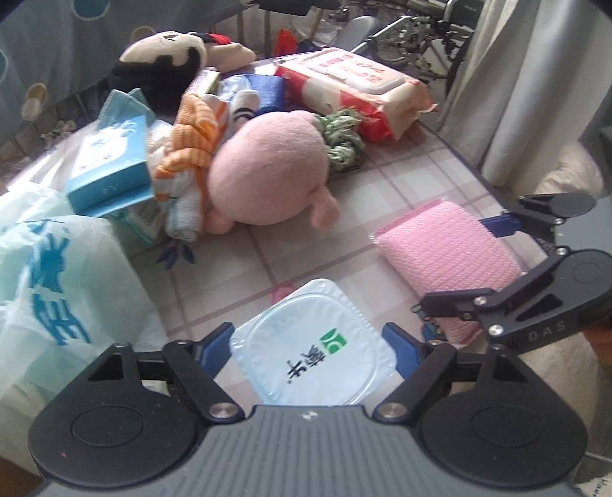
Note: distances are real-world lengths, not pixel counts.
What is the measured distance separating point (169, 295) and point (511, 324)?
22.4cm

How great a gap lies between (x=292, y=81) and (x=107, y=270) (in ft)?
0.989

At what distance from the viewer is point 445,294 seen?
6.37 inches

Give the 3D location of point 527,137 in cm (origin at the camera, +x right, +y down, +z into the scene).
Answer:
(71.7, -40.6, 66.5)

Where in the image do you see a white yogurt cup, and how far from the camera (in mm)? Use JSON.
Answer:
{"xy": [312, 346], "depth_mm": 118}

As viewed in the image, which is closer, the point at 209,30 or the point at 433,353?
the point at 433,353

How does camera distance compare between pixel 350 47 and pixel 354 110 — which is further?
pixel 350 47

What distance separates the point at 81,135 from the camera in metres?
0.305

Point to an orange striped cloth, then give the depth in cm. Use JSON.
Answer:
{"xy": [191, 138], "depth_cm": 19.6}

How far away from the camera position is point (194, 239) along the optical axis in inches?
8.12

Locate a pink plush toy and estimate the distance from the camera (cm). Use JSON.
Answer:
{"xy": [268, 164], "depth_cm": 18.0}

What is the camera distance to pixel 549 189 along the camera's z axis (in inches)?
24.47

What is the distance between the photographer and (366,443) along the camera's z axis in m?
0.050

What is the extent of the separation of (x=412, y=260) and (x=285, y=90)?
9.85 inches

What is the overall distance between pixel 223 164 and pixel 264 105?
112 millimetres

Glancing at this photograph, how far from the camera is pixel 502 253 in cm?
18.6

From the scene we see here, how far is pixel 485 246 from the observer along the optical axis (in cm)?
19.1

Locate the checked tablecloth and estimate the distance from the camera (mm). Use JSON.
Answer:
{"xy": [306, 245], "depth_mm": 229}

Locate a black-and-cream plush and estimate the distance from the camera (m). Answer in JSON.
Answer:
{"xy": [168, 57], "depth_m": 0.245}

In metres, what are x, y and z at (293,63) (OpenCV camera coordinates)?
(-0.019, -0.256, 0.305)

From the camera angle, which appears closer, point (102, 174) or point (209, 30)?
point (102, 174)

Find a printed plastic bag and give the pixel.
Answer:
(50, 275)

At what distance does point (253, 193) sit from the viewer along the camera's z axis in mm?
186
